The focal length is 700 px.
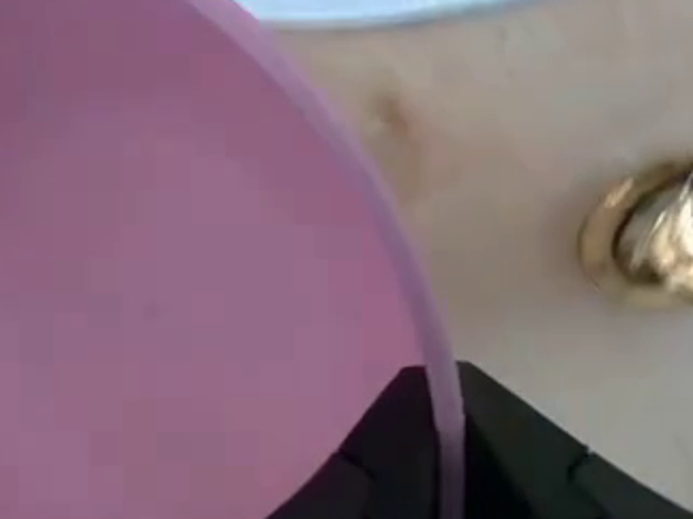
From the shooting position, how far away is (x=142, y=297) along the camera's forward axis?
0.129 m

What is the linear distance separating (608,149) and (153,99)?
0.354ft

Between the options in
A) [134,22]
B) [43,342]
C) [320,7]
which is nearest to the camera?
[134,22]

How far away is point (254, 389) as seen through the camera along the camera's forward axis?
0.411ft

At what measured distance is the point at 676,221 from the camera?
0.541 ft

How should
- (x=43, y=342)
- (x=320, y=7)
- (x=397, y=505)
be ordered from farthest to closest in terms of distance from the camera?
1. (x=320, y=7)
2. (x=43, y=342)
3. (x=397, y=505)

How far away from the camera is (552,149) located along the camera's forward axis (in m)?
0.169

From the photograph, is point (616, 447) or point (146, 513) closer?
point (146, 513)

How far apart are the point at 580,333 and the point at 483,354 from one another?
0.025 metres

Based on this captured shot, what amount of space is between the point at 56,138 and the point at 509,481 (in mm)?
98

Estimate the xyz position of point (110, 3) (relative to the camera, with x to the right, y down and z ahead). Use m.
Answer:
(-0.038, -0.041, 0.113)

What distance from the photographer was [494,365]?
0.180m

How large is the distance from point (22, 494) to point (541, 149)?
0.137 m

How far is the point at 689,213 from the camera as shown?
16.4cm

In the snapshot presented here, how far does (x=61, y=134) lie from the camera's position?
12.3 cm

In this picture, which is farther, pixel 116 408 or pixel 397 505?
pixel 116 408

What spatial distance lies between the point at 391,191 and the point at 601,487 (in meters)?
0.120

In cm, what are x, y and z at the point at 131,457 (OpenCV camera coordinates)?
(-4.1, 3.8, 13.3)

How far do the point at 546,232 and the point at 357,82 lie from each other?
0.199 ft

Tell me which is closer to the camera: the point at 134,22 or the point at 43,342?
the point at 134,22

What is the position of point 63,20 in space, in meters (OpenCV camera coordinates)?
(-0.046, -0.039, 0.115)

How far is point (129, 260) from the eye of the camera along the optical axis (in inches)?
5.02

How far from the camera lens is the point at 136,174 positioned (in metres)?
0.123
